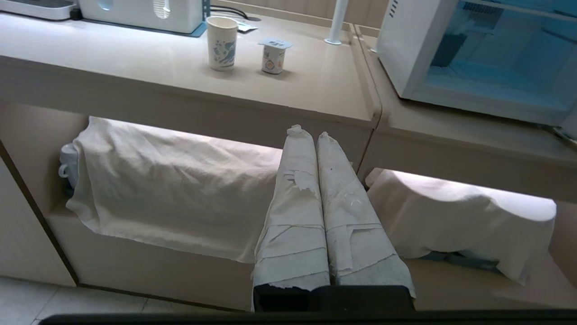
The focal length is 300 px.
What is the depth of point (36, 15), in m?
0.708
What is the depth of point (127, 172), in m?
0.854
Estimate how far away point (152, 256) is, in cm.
91.0
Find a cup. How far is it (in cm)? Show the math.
Location: (221, 25)
Edges: (207, 43), (235, 43)
Size in the image = 235 − 207 = 28 px
True size ≈ 5.7 cm
Depth = focal length × true size ÷ size in the image = 300 × 5.7 ÷ 28 = 61.1 cm
